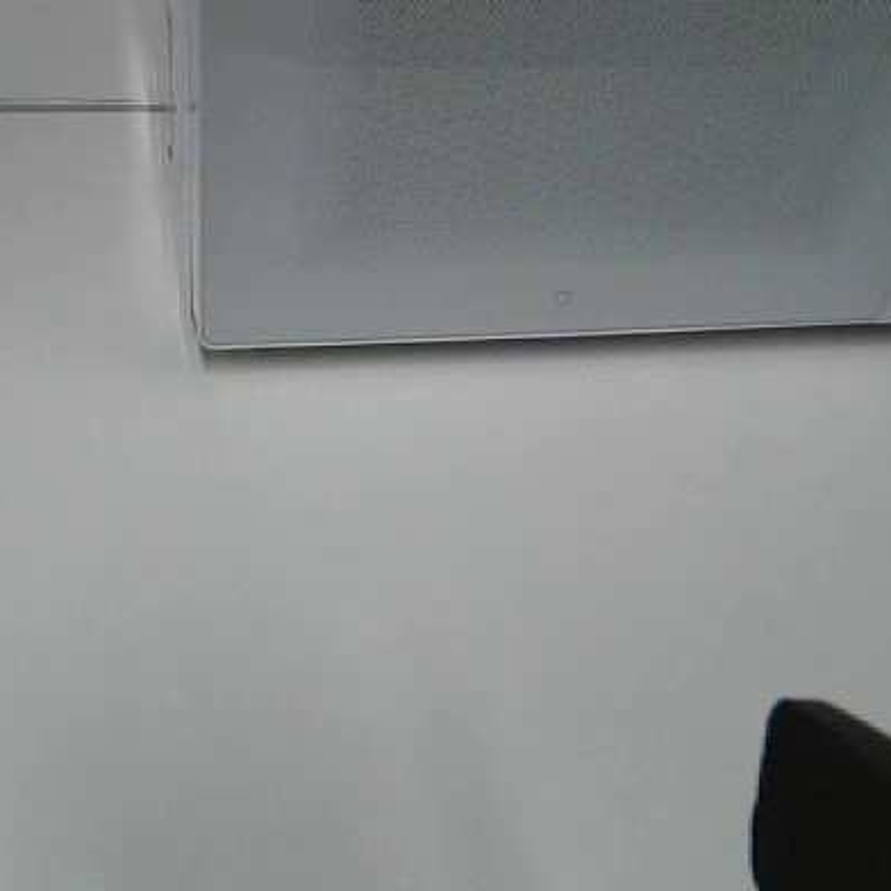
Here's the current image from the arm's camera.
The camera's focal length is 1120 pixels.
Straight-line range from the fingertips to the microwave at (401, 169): 379 millimeters.
